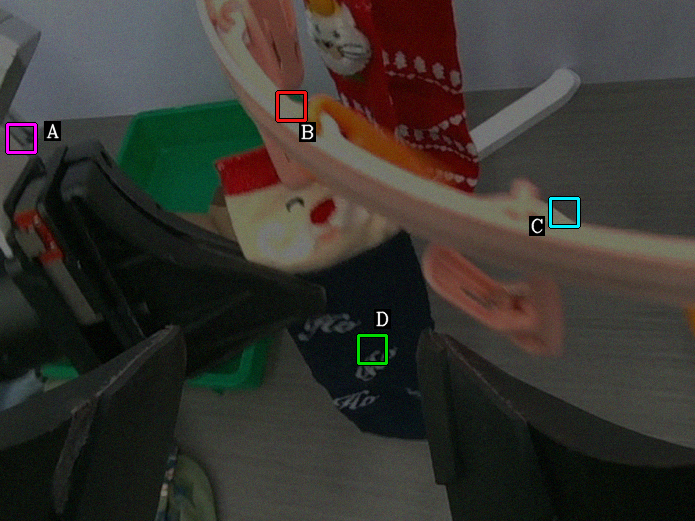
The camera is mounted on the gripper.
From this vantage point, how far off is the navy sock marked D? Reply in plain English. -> It's about 301 mm away.
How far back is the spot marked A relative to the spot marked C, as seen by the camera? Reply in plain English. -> Something like 314 mm.
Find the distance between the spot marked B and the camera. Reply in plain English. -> Depth: 159 mm.
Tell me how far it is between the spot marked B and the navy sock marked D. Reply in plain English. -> Roughly 173 mm.
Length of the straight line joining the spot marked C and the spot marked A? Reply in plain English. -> About 847 mm, straight-line.
